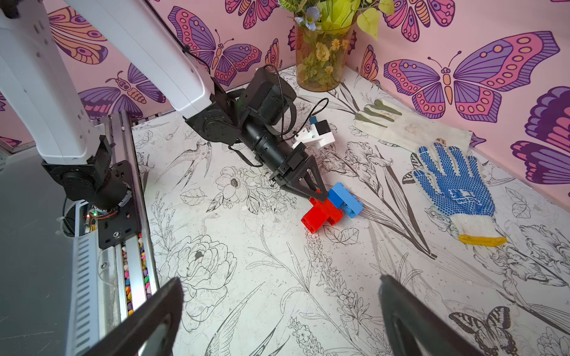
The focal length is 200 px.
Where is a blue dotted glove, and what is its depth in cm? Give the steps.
Location: (462, 199)
Opposite edges: (435, 142), (475, 244)
Apparent size = √((475 - 435)² + (244 - 142)²) = 110 px
Real size ≈ 21.5 cm
Depth = focal length · real size / apparent size = 200 · 21.5 / 110 = 39.1 cm
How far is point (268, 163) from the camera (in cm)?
36.4
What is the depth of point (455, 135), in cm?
49.1
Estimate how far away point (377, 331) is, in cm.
29.4
